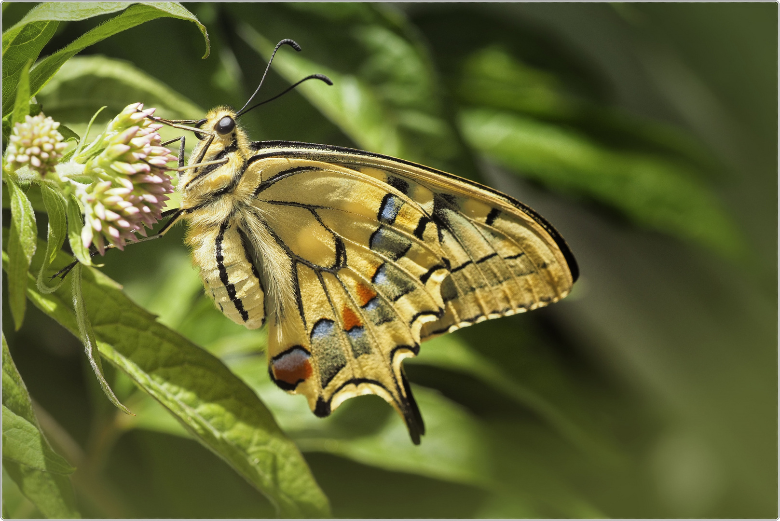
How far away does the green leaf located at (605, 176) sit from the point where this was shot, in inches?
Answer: 4.9 in
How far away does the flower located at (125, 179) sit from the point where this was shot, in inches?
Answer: 2.7 in
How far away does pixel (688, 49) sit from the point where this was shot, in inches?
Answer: 5.8 in
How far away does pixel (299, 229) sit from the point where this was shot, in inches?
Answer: 3.4 in
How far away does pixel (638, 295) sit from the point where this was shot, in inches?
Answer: 6.4 in
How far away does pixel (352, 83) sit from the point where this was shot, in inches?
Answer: 4.0 in
